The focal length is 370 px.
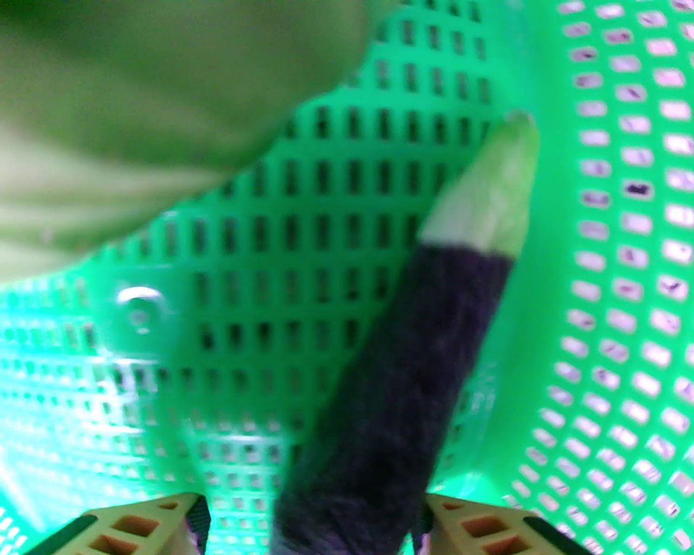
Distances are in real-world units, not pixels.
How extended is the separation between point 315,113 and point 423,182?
3.3 cm

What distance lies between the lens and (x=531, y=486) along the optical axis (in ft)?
0.312

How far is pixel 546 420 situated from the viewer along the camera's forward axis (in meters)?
0.094

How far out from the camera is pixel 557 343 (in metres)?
0.093

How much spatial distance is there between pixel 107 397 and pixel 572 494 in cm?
15.1

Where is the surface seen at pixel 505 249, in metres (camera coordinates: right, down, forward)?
(0.044, -0.007, 0.074)

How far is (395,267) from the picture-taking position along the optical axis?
3.73 inches

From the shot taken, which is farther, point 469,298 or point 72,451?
point 72,451

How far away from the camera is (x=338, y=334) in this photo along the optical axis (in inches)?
3.85

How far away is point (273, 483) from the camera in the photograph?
0.362ft

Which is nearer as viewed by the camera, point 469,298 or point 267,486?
point 469,298

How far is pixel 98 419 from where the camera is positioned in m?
0.097

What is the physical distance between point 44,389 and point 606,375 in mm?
174

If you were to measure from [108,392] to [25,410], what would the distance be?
0.153 feet

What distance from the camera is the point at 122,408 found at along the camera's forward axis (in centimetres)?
9.7

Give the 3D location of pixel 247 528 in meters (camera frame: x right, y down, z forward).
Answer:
(-0.026, 0.100, 0.118)

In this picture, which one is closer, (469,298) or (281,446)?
(469,298)
